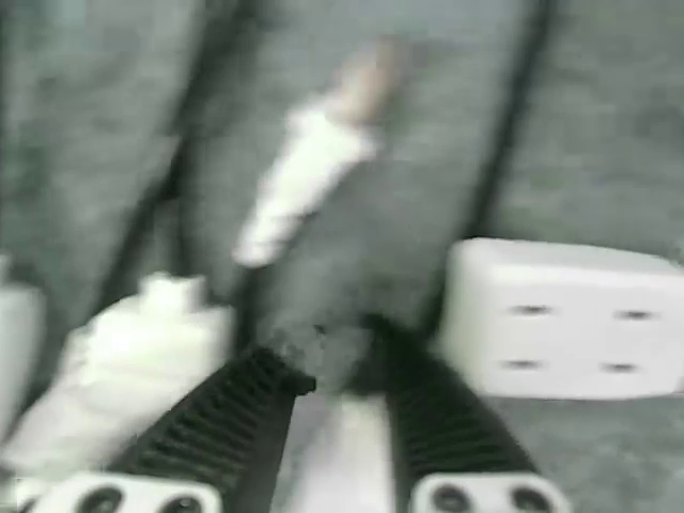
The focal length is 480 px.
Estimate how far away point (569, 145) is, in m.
0.102
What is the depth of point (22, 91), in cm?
10.0
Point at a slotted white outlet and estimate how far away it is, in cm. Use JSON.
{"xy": [577, 322], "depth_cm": 9.1}
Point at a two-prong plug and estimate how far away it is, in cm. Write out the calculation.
Pixel: (305, 176)
Edge pixels: (240, 229), (399, 63)
Apparent size = √((399 − 240)² + (229 − 63)²) = 230 px
Actual size ≈ 4.9 cm
Distance = focal length × actual size ÷ apparent size = 480 × 4.9 ÷ 230 = 10.2 cm
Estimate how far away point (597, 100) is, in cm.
9.9
